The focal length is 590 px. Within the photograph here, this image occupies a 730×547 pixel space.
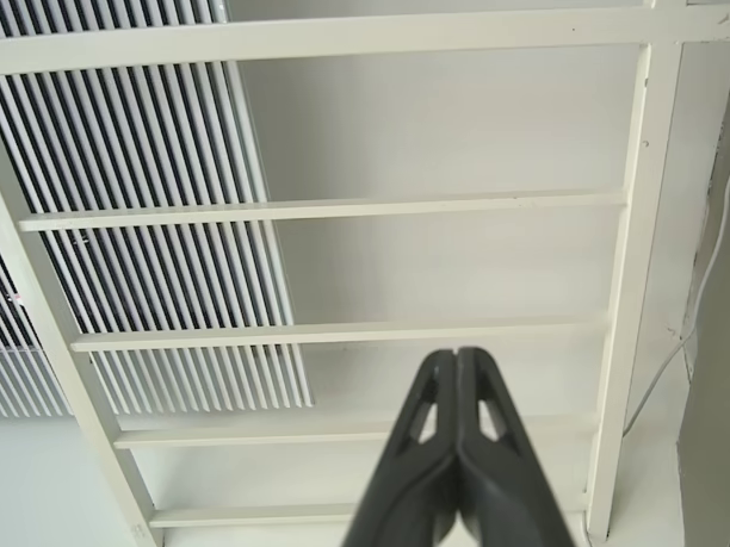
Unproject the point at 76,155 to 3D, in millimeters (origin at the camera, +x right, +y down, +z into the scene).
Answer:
(-384, -156, 847)

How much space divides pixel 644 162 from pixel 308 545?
858mm

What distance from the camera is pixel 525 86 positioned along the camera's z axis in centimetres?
90.0

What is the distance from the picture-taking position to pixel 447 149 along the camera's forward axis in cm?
96.0

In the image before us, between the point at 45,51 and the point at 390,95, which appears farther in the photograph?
the point at 390,95

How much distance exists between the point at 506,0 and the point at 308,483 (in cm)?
87.0

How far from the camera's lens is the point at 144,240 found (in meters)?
0.896

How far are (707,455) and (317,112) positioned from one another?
83.6 cm

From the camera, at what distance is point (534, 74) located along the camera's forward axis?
2.922ft

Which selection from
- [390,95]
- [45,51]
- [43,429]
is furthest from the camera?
[43,429]

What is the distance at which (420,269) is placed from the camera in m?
1.058

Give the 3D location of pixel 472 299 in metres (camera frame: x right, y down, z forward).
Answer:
(0.202, 0.051, 1.070)

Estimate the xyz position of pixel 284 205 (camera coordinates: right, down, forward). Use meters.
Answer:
(-0.101, -0.086, 0.783)

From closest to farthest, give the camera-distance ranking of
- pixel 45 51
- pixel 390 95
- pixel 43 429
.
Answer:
pixel 45 51 → pixel 390 95 → pixel 43 429

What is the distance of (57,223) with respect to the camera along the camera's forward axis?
33.34 inches

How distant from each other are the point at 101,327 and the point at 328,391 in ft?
1.313

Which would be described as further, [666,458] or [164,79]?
[666,458]

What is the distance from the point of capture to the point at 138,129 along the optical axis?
82.1 centimetres

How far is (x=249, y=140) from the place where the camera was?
820mm

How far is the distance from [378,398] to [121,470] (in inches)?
17.88

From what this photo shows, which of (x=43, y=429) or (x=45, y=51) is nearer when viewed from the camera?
(x=45, y=51)

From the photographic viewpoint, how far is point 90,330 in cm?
98.4

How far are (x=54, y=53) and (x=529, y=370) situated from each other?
0.879 meters
